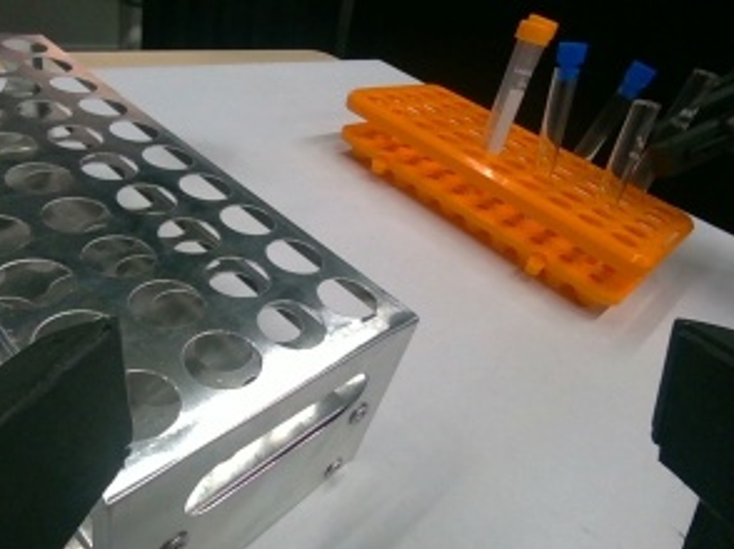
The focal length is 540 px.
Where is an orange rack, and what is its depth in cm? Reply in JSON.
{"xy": [585, 238], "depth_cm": 31.6}
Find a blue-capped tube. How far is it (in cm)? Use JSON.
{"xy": [572, 51], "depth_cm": 31.9}
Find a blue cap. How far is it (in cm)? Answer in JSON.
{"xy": [640, 73], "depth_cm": 35.0}
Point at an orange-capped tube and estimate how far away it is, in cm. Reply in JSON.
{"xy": [535, 33], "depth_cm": 33.8}
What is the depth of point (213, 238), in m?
0.17
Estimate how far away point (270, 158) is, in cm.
39.4
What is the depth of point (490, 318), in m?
0.30
